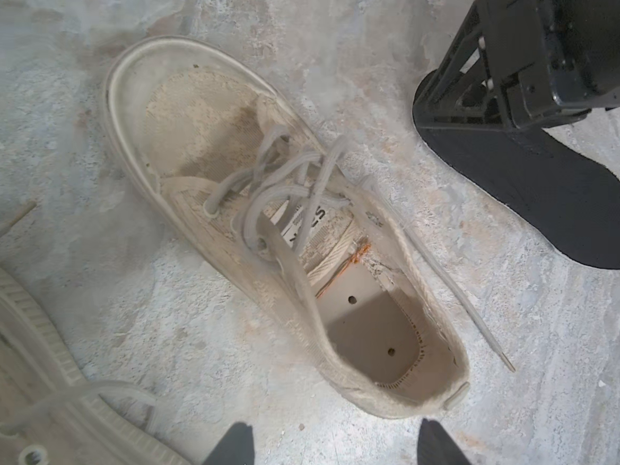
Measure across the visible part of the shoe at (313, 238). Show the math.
Physical size: about 22.2 cm
Opposite edges: (125, 51), (466, 390)
Size in the image = sqrt((466 - 125)^2 + (390 - 51)^2) = 481 px
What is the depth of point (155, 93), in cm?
17.9
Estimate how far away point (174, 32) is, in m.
0.224
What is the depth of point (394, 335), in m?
0.215
